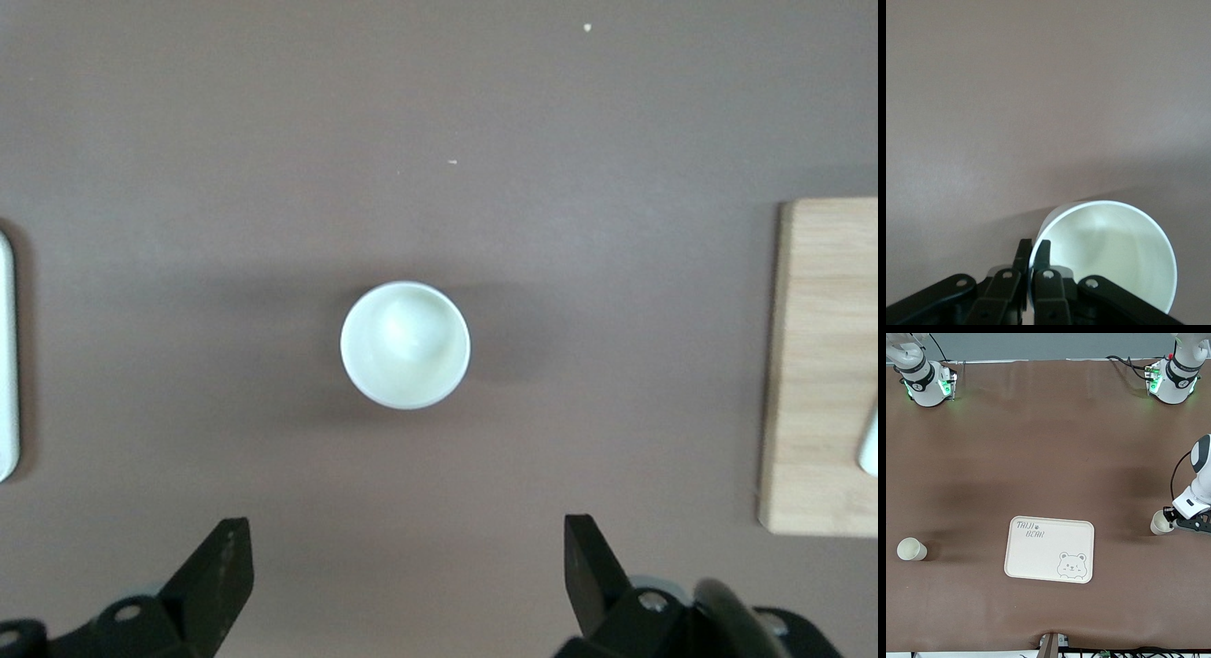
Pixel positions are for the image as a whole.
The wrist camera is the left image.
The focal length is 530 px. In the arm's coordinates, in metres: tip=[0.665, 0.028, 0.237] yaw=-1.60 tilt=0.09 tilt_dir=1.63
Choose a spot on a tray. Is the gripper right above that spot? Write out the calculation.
Tray: pixel (6, 355)
Spot straight below the gripper: (446, 399)
Offset right in the picture ≈ -0.356 m
Offset up in the picture ≈ 0.012 m
Picture right, in the arm's axes = (cos(yaw), sin(yaw)) = (cos(-1.60), sin(-1.60)) = (-0.029, -1.000)
Picture up, in the arm's axes = (-sin(yaw), cos(yaw)) = (1.000, -0.029)
Move = offset right × picture right + offset up × picture up = -0.356 × (-0.029, -1.000) + 0.012 × (1.000, -0.029) = (0.022, 0.356) m
Target = tip + move = (0.665, 0.028) + (0.022, 0.356) = (0.687, 0.384) m
Distance to move = √(0.022² + 0.356²) = 0.357 m
Lined up (within 0.02 m)? 0.357 ≥ 0.02, so no
